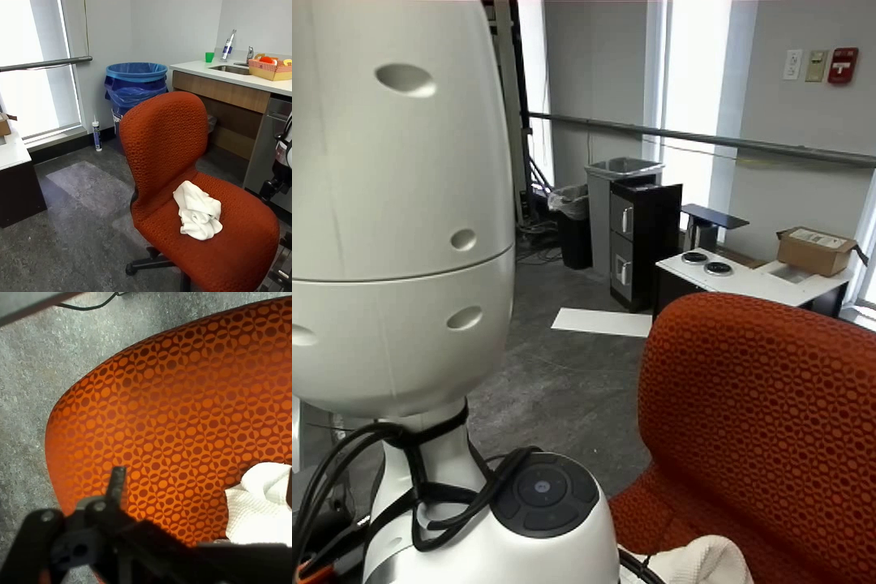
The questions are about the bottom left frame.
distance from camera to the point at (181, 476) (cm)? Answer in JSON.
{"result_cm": 41}
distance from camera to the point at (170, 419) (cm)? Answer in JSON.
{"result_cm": 38}
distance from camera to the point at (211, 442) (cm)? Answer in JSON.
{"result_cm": 39}
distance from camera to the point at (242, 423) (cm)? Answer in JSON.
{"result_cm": 37}
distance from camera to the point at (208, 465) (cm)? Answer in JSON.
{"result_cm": 40}
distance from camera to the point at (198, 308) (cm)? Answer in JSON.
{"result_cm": 78}
